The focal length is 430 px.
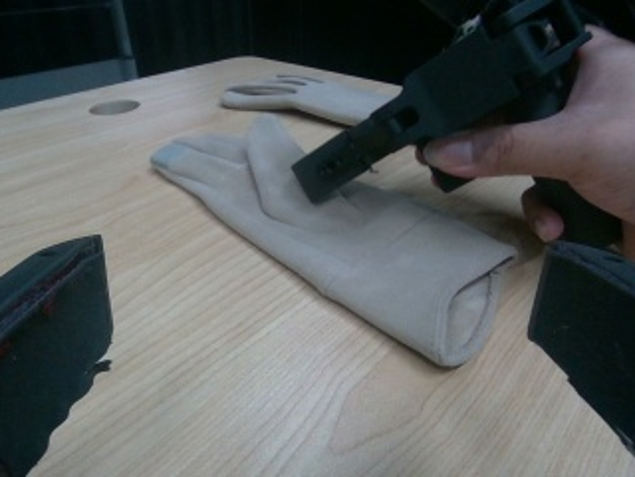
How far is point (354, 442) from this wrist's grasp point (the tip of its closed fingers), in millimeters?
64

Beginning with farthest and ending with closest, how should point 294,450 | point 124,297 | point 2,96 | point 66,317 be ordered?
point 2,96 > point 124,297 > point 294,450 > point 66,317

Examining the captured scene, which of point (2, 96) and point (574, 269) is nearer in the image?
point (574, 269)

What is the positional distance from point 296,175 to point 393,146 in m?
0.06

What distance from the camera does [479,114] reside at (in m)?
0.18

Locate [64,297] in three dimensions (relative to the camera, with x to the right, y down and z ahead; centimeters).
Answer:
(-4.5, 1.0, 7.2)

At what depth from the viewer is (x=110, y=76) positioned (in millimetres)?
1609

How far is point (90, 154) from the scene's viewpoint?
0.33 metres

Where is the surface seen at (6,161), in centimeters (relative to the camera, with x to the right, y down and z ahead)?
(-24.0, -5.9, 31.2)

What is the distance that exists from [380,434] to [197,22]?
1.87 meters

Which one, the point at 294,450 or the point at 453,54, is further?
the point at 453,54

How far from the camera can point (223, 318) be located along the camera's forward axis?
183mm

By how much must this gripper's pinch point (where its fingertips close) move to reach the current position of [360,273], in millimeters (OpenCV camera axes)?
(20, 9, 96)

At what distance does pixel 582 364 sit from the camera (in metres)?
0.08

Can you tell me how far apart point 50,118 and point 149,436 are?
0.38 metres

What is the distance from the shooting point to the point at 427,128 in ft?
0.60

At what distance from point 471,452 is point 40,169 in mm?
321

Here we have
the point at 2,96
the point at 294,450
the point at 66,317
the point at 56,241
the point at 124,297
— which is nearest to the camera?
the point at 66,317

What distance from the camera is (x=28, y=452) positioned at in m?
0.06

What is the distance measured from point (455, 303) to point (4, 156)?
347 millimetres

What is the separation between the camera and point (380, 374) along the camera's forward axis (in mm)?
162

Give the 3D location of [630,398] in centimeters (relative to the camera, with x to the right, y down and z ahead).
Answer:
(4.9, 2.5, 7.2)

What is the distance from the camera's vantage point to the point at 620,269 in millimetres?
77

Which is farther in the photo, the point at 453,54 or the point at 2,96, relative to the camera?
the point at 2,96

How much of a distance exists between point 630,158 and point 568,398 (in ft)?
0.30

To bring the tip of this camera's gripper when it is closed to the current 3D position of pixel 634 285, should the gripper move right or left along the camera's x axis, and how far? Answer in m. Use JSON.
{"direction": "right", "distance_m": 0.051}

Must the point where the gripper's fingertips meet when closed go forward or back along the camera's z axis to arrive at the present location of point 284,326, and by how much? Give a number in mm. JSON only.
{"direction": "forward", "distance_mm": 66}
